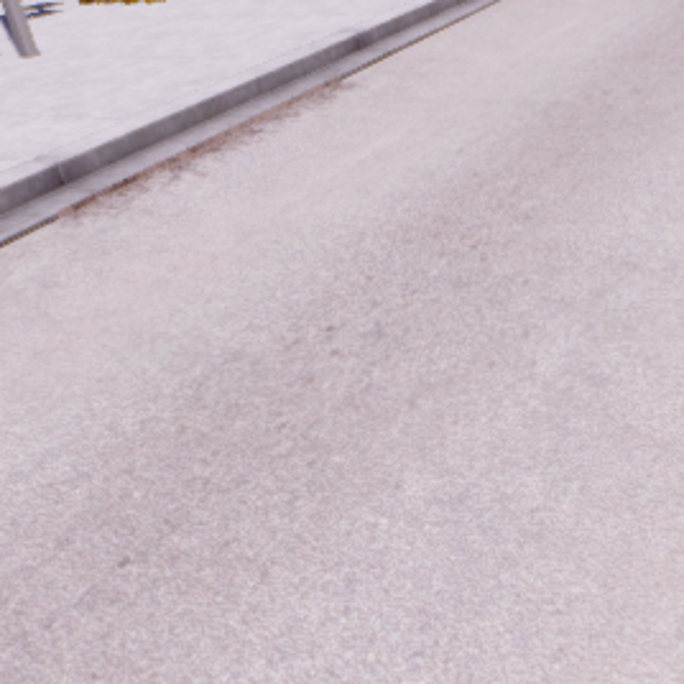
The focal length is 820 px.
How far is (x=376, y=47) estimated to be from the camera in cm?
1128

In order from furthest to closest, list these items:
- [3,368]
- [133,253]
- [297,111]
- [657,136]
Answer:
1. [297,111]
2. [657,136]
3. [133,253]
4. [3,368]

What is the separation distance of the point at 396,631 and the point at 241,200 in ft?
15.8

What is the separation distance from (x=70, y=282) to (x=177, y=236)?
891 mm

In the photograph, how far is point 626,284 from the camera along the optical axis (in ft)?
15.4

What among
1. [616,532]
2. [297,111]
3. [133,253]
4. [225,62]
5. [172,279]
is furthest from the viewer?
[225,62]

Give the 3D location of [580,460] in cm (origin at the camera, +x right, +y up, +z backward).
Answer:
(102, -51, -336)

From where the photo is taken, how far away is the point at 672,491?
122 inches

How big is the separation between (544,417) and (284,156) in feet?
15.8

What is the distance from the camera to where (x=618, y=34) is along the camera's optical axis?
34.3 feet

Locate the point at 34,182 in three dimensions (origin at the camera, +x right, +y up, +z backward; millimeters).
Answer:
(-2516, 1243, -7418)

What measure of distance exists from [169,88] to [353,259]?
5010 mm

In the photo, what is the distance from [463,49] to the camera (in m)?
10.8

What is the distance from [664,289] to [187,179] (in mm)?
4498

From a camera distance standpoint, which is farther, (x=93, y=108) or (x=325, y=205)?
(x=93, y=108)

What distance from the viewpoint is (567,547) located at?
292cm

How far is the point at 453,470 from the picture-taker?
11.3 ft

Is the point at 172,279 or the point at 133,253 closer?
the point at 172,279

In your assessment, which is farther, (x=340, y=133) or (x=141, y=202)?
(x=340, y=133)

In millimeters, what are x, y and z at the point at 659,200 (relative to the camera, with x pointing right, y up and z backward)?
(2227, 948, -5730)

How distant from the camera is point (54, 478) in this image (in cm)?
386

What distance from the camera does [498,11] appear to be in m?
12.8

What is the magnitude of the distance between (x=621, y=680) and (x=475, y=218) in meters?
4.03
